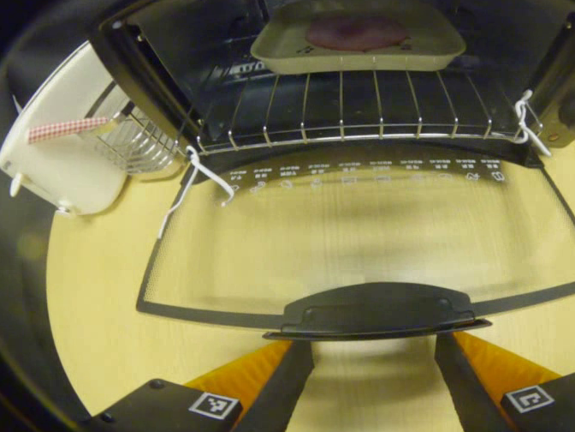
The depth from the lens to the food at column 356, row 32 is 0.176 metres.
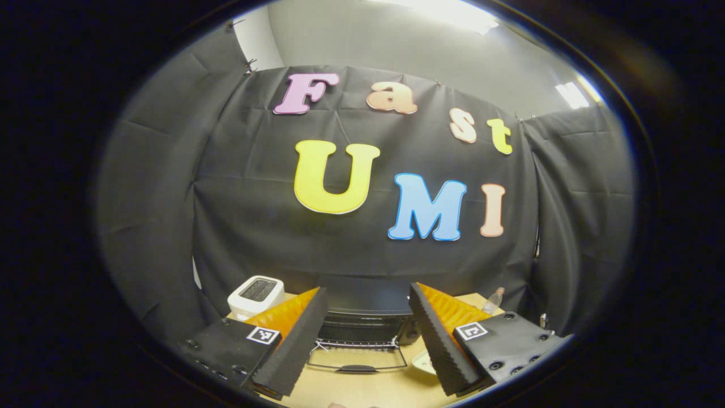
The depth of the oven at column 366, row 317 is 0.394 metres.
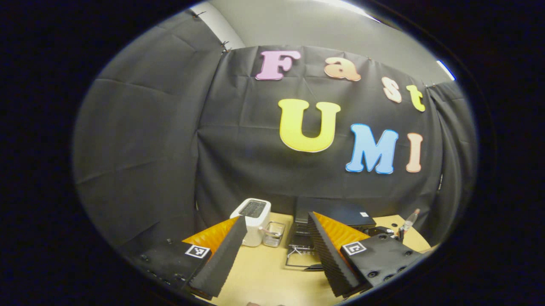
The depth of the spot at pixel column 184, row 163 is 0.642 metres.
